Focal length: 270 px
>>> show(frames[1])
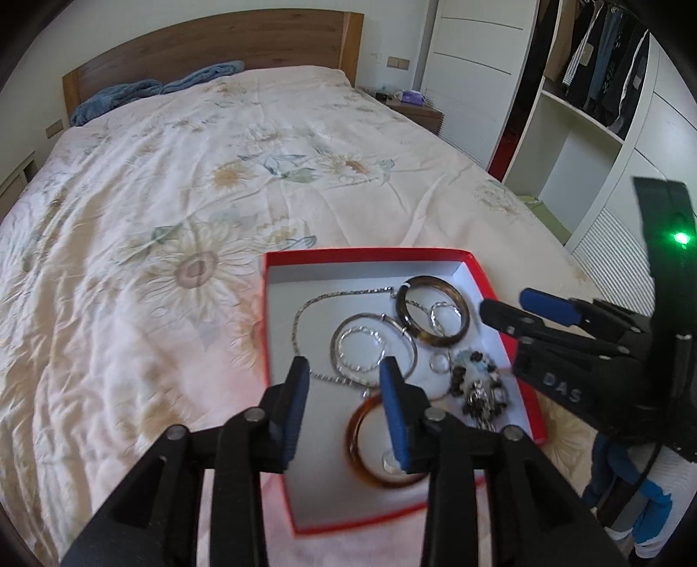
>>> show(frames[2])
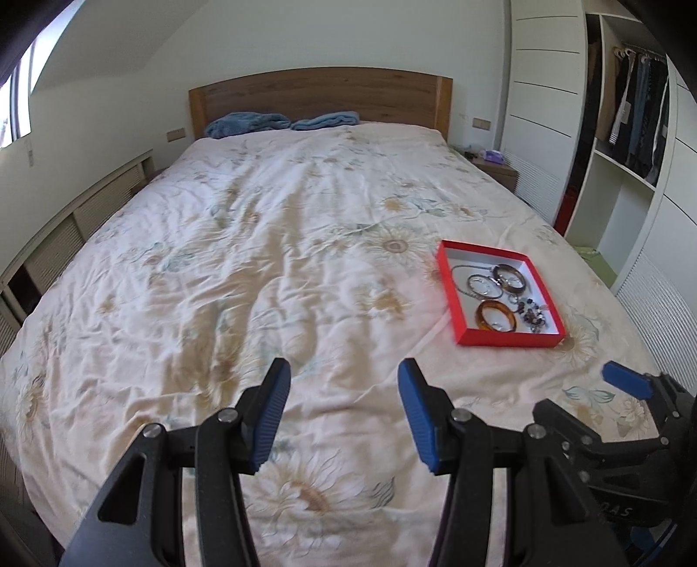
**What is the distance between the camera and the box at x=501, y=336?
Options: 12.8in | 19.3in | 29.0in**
12.8in

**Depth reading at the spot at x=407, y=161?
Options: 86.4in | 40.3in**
40.3in

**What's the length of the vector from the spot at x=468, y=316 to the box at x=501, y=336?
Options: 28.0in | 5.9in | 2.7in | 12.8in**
2.7in

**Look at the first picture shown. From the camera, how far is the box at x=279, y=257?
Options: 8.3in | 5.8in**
8.3in

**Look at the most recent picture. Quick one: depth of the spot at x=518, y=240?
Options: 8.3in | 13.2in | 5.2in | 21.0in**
21.0in

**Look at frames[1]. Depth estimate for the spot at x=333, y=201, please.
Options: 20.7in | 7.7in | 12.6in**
12.6in

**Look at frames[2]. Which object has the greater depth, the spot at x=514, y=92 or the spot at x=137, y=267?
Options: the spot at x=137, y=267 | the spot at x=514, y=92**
the spot at x=514, y=92

